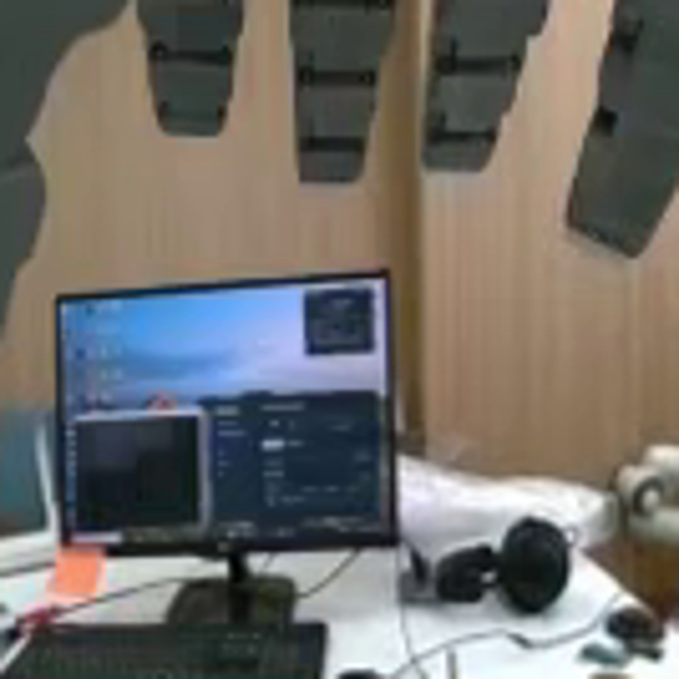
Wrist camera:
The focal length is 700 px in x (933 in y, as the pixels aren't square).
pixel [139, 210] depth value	253.8 centimetres.
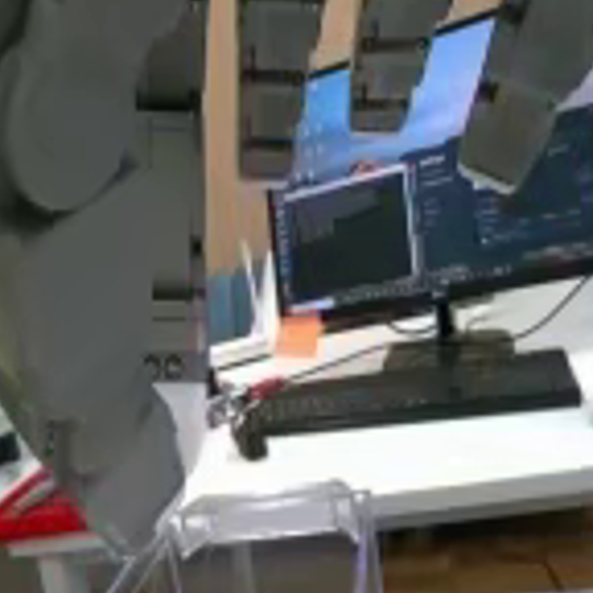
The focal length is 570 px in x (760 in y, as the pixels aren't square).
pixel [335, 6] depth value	238.2 centimetres.
